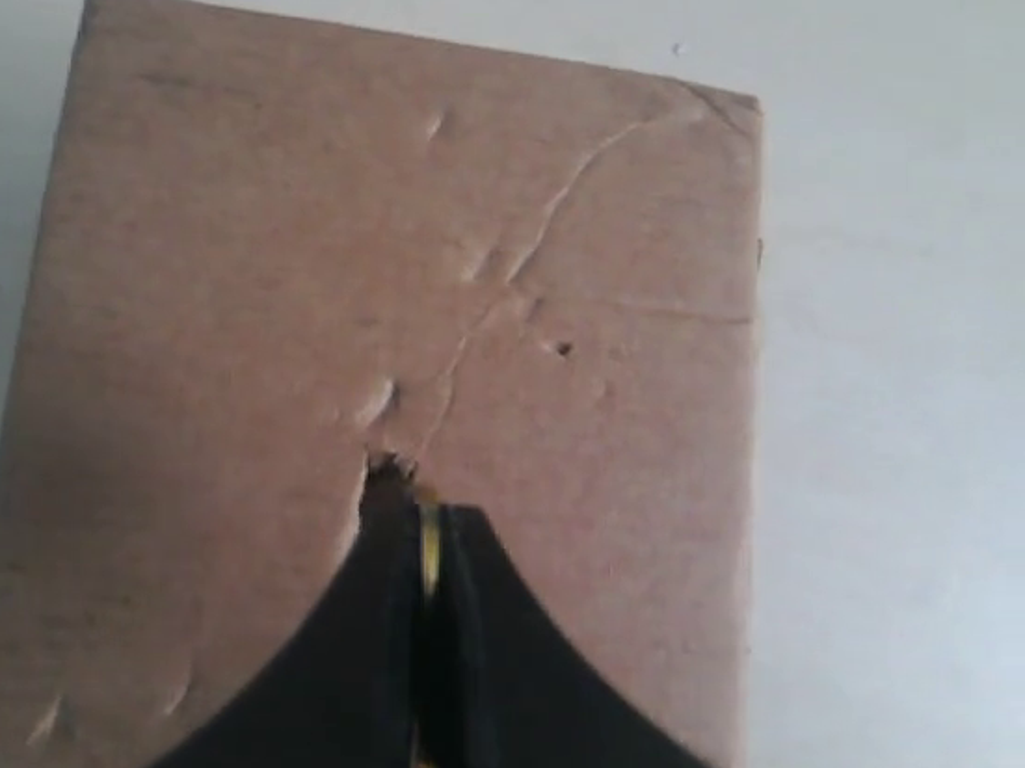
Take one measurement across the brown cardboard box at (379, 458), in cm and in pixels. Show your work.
Physical size ≈ 13.1 cm
Edges: (10, 399), (744, 517)
Size in the image = √((744 - 10)² + (517 - 399)²) = 743 px
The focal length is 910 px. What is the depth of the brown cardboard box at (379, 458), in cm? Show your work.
Depth = focal length · physical size / size in the image = 910 · 13.1 / 743 = 16.0 cm
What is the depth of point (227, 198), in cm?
16.5
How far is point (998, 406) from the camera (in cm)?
29.5
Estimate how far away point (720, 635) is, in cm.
16.4
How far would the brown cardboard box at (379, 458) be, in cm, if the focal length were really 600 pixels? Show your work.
Depth = focal length · physical size / size in the image = 600 · 13.1 / 743 = 10.6 cm
